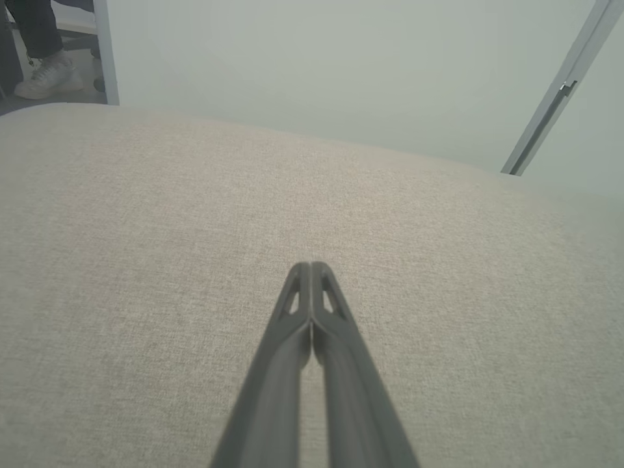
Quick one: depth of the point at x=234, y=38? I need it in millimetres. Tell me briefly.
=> 594 millimeters or so.
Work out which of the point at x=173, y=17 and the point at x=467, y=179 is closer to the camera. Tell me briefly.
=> Closer: the point at x=467, y=179
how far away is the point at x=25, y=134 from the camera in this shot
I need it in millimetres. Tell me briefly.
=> Looks like 312 millimeters.
